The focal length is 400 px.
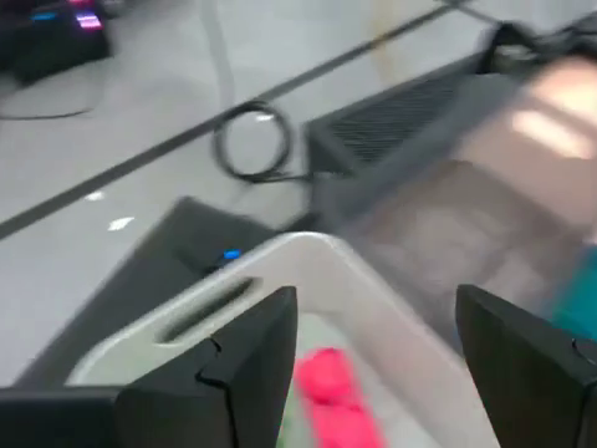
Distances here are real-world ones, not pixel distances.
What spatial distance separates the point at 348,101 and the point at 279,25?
76.6cm

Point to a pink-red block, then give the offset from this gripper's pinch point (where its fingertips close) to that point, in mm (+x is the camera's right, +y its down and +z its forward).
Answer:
[331,378], offset (-3, 61, 102)

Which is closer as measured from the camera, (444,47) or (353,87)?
(353,87)

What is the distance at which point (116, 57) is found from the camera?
2065 mm

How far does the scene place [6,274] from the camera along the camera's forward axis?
133.2 cm

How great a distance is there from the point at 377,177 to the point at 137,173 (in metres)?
1.441

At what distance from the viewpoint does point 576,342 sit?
66 mm

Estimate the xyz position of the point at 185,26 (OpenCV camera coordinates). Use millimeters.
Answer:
(-600, -1061, 2236)

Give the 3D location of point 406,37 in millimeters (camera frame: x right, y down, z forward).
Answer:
(579, -998, 2119)

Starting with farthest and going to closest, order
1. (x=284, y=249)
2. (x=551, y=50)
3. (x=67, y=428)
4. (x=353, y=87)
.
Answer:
(x=353, y=87)
(x=551, y=50)
(x=284, y=249)
(x=67, y=428)

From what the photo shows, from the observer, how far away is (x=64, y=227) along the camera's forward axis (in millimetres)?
1433

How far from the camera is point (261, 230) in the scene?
0.737 metres

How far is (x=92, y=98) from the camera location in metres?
1.861

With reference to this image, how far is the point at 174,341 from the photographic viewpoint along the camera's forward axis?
201 mm

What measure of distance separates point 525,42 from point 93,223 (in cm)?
139.2

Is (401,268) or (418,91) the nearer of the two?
(401,268)

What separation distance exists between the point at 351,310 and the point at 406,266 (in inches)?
2.85

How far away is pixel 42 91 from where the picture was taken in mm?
1912
